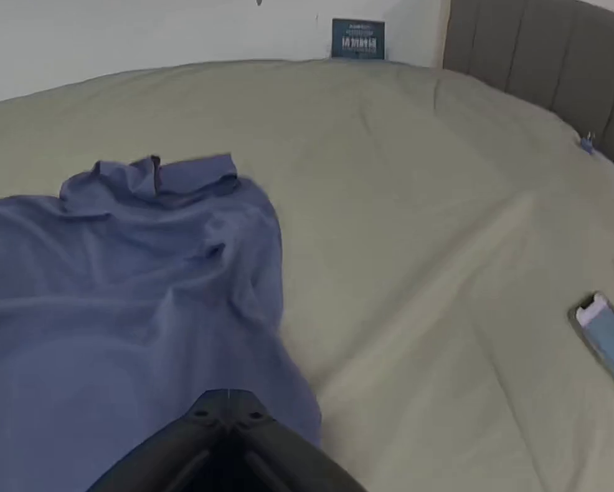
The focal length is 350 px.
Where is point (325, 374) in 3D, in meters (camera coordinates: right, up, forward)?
(0.014, -0.083, 0.223)

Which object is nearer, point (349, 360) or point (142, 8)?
point (349, 360)

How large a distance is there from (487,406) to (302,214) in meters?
0.232

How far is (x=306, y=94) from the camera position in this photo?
0.621 m

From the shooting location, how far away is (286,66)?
0.806 m

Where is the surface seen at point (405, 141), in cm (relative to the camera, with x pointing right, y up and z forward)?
(14.5, 14.7, 48.9)

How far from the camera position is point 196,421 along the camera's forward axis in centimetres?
8.4

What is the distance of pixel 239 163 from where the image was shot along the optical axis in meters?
0.406

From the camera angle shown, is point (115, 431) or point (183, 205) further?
point (183, 205)

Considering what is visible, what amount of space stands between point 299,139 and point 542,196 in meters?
0.341

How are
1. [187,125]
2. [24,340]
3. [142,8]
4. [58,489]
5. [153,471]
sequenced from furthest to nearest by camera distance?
1. [142,8]
2. [187,125]
3. [24,340]
4. [58,489]
5. [153,471]

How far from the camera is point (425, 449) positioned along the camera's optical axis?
0.190 meters

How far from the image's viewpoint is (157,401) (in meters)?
0.184

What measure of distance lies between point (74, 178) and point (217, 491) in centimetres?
33.8

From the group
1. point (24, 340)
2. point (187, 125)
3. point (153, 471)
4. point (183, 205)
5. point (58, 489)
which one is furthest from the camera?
point (187, 125)

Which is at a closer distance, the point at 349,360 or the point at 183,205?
the point at 349,360

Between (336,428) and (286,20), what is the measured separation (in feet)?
3.361

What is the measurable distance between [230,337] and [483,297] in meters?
0.214

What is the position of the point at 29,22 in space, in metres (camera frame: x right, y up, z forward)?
(-0.744, 0.644, 0.644)

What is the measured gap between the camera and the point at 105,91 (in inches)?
25.22

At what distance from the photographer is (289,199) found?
1.180 feet

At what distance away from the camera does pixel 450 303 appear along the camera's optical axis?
27.7 centimetres

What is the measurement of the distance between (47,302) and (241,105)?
459 millimetres
